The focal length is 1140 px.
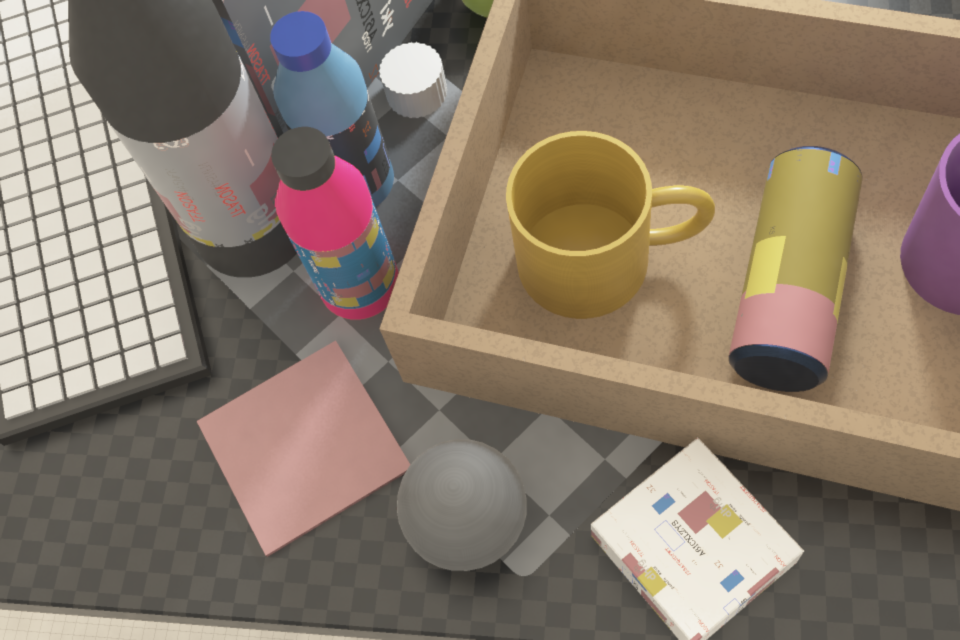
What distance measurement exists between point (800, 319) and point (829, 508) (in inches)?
4.10

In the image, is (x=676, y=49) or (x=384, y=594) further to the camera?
(x=676, y=49)

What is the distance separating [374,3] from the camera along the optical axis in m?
0.719

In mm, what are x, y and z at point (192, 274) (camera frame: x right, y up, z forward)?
(-181, 29, 715)

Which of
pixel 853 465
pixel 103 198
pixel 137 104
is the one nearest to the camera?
pixel 137 104

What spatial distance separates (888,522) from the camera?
60.4 cm

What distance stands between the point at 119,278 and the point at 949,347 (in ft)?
1.613

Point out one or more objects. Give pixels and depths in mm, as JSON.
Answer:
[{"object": "bottle", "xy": [329, 98], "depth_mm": 622}]

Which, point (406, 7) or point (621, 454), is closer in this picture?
point (621, 454)

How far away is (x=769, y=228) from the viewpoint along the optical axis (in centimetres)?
63.1

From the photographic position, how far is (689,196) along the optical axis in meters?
0.620

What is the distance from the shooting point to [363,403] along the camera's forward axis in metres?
0.662

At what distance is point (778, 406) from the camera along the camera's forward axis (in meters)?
0.559

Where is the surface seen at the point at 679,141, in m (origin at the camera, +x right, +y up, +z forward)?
(0.125, 0.112, 0.714)

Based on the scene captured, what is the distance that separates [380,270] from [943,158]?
12.20 inches

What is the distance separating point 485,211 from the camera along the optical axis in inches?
27.86

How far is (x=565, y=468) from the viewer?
63.5 cm

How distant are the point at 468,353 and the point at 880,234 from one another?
0.264 metres
